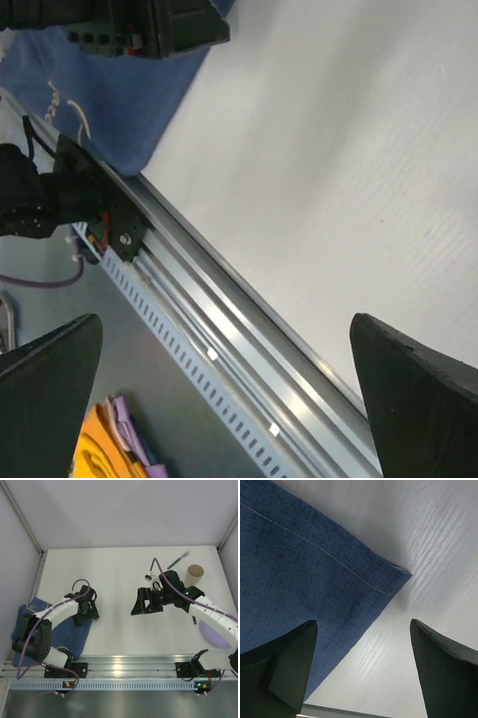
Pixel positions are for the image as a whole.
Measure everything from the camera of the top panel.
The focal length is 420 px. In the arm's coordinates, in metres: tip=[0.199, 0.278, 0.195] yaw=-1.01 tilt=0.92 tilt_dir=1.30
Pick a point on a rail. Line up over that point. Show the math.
Rail: at (246, 343)
Where the gripper would land: (406, 244)
Gap right in the image ≈ -0.143 m
Gap up in the image ≈ -0.120 m
Image right, in the arm's axes = (cos(yaw), sin(yaw)) = (cos(-1.01), sin(-1.01)) = (0.532, -0.847)
Image up, in the arm's axes = (-sin(yaw), cos(yaw)) = (0.847, 0.532)
Move = gap right * image right + gap up * image up = -0.143 * (0.532, -0.847) + (-0.120) * (0.847, 0.532) = (-0.178, 0.057) m
Target = tip + move = (0.199, 0.278) + (-0.178, 0.057) = (0.021, 0.335) m
Length of the move = sqrt((-0.178)^2 + 0.057^2) = 0.187 m
Lined up before the move (within 0.02 m)? 0.187 >= 0.02, so no
